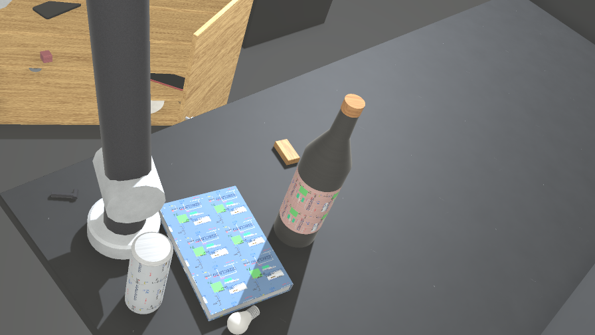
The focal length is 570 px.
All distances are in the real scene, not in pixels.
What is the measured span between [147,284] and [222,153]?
368 millimetres

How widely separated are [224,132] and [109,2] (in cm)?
56.0

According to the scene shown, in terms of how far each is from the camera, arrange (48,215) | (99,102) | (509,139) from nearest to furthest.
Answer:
(99,102) < (48,215) < (509,139)

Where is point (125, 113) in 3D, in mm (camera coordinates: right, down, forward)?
(-200, -63, 662)

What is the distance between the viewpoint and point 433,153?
4.071 feet

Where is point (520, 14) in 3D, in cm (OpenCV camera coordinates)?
(72.5, -49.6, 185.0)

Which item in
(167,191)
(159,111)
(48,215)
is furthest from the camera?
(159,111)

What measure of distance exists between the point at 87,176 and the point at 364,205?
497 mm

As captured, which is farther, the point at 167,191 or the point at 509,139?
the point at 509,139

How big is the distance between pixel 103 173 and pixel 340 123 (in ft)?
1.09

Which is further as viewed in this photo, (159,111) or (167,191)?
(159,111)

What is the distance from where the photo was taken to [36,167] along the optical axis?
195.5 centimetres

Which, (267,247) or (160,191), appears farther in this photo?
(267,247)

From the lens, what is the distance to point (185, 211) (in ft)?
3.03

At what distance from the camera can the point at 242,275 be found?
87.4cm

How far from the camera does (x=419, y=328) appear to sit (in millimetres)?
925

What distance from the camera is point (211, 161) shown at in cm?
104.1

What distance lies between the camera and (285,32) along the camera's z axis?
114.25 inches

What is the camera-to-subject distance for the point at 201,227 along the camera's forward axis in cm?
91.2

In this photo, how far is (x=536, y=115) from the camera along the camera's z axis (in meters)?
1.46

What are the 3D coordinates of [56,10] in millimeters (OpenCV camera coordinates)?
(-800, -522, 1887)

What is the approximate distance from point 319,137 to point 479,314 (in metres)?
0.43

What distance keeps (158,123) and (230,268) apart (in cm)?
147.1
